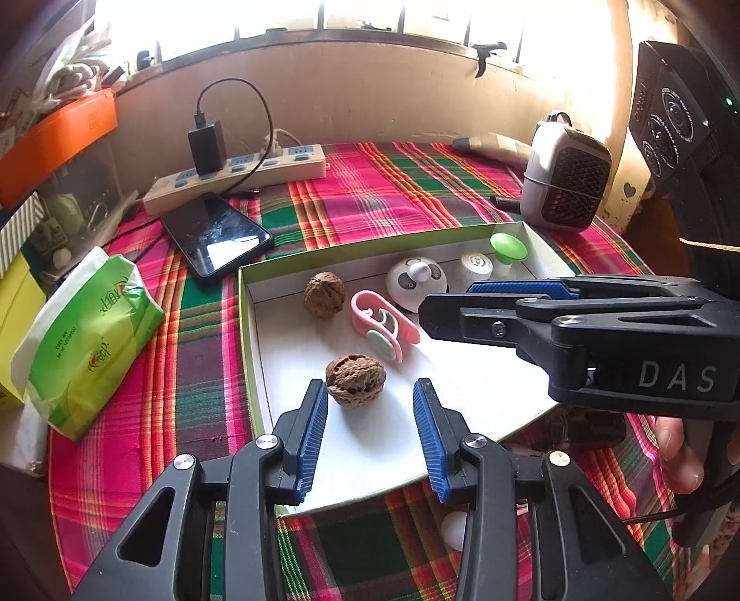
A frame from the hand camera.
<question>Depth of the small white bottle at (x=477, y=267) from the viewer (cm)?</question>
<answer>Close to 20cm.</answer>
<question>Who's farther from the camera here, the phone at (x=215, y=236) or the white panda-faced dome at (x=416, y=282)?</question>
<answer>That's the phone.</answer>
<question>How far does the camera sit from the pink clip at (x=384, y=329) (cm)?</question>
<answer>16cm or so.</answer>
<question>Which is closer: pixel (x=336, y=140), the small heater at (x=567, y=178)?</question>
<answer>the small heater at (x=567, y=178)</answer>
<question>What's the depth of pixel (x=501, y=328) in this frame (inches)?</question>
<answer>Its depth is about 3in.</answer>
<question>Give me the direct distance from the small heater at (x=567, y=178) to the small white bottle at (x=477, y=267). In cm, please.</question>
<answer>They're about 18cm apart.</answer>
